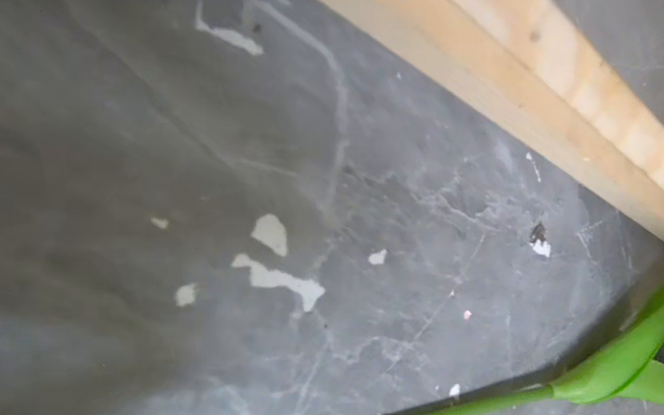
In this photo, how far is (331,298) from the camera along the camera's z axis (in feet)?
0.451

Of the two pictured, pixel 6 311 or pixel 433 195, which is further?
pixel 433 195

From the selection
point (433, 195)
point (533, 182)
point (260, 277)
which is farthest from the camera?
point (533, 182)

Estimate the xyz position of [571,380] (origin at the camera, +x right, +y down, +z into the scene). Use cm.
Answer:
(9.4, 6.3, 19.1)

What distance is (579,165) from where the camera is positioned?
16.8cm

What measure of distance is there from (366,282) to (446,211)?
33 mm

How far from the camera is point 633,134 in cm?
12.9

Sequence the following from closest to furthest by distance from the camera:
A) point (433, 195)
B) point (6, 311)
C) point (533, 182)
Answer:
point (6, 311), point (433, 195), point (533, 182)

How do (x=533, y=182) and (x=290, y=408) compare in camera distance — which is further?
(x=533, y=182)

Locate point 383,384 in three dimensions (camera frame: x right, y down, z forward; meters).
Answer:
(0.015, 0.047, 0.149)

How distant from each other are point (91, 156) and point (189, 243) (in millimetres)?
22

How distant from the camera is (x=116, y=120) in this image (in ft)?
0.360

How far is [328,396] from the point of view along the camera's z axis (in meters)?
0.139

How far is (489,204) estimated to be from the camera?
0.166 meters

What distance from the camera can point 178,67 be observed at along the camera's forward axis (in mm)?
114

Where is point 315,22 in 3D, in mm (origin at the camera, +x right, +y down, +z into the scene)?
(-2, -38, 128)

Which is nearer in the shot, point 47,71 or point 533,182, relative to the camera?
point 47,71

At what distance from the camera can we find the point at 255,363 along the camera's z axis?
5.03 inches

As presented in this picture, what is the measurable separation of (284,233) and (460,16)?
0.059 m

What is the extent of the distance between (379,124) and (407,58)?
0.054ft

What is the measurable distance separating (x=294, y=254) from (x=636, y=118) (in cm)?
9.1

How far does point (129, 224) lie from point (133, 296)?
0.042ft

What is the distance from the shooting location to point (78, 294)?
10.9 cm
